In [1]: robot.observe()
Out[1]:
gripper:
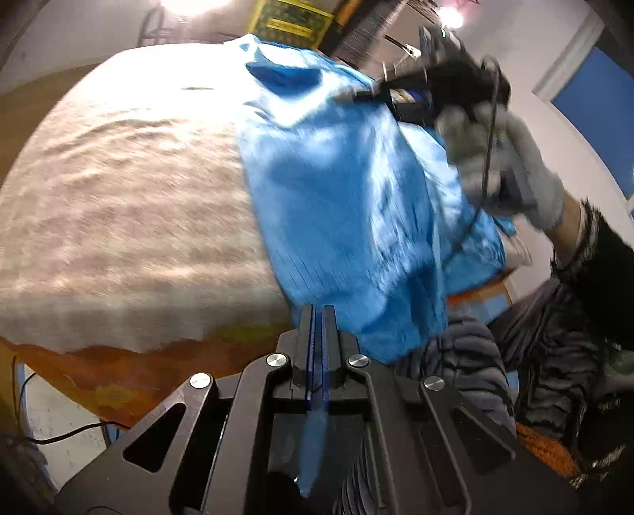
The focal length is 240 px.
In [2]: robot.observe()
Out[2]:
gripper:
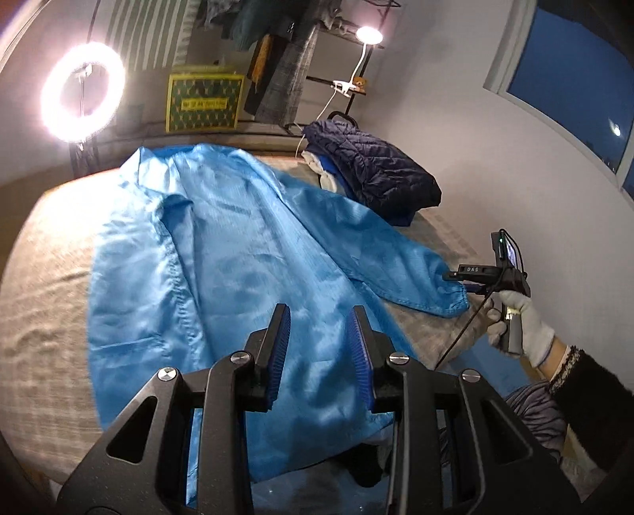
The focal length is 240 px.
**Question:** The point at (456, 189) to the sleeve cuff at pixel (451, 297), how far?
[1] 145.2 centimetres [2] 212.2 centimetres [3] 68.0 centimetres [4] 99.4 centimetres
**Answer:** 4

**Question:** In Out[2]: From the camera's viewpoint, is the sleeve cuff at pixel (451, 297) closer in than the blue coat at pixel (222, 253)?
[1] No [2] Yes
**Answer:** 1

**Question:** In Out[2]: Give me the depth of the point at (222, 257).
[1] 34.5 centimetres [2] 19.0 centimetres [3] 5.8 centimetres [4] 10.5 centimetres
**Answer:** 1

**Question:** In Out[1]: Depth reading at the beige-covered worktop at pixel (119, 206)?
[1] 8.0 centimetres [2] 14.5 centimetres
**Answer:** 2

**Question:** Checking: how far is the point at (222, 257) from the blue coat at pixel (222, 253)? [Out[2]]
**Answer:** 0.8 centimetres

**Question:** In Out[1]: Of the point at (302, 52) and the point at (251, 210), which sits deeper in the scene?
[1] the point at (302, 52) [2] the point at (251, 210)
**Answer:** 1

